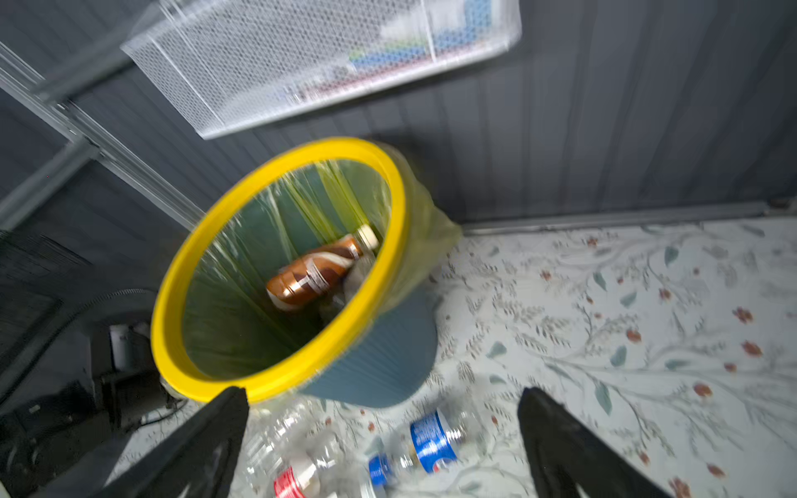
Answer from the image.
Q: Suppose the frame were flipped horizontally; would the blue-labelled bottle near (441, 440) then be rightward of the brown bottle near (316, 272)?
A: No
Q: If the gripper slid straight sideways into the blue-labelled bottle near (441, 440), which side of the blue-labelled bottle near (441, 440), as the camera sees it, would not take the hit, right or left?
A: Right
